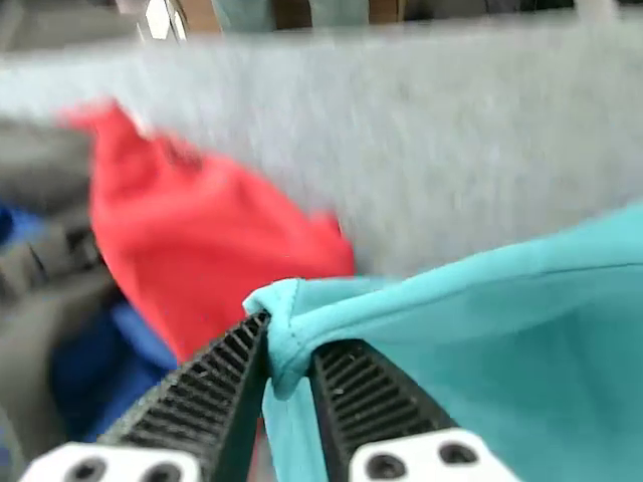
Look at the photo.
**Question:** Please report the distance between the lens and the spot at pixel (292,102).
(A) 33 centimeters (B) 23 centimeters
**Answer:** (A) 33 centimeters

**Question:** Estimate the extra distance from the camera to the spot at pixel (345,232) compared with the spot at pixel (275,374).
(A) 10 centimeters (B) 16 centimeters
**Answer:** (B) 16 centimeters

**Question:** In this picture, how far from the camera is the spot at pixel (410,386)?
(A) 7 centimeters (B) 13 centimeters (C) 19 centimeters (D) 9 centimeters
**Answer:** (D) 9 centimeters

**Question:** How far does the spot at pixel (547,79) lie from the point of view of this shot?
(A) 55 centimeters (B) 31 centimeters
**Answer:** (B) 31 centimeters

**Question:** Camera-wise, the spot at pixel (358,72) or the spot at pixel (251,344), which is closer?
(A) the spot at pixel (251,344) (B) the spot at pixel (358,72)
**Answer:** (A) the spot at pixel (251,344)

**Question:** How distant is the spot at pixel (275,374) from the spot at pixel (547,79)?
(A) 9 centimeters (B) 29 centimeters (C) 5 centimeters (D) 16 centimeters
**Answer:** (B) 29 centimeters

